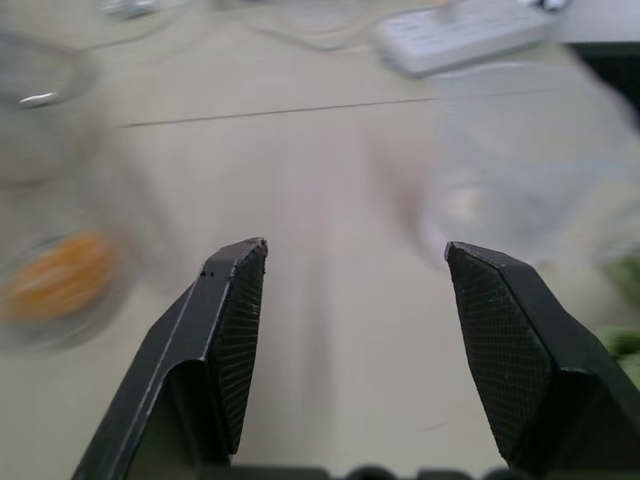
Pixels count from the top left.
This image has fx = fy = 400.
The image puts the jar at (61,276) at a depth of twenty-three centimetres.
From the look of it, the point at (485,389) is eight centimetres from the camera.
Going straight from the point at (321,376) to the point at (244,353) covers sixteen centimetres.
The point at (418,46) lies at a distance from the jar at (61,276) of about thirty-eight centimetres.
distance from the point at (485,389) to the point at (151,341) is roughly six centimetres
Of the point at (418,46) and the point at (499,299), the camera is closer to the point at (499,299).
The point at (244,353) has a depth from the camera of seven centimetres.
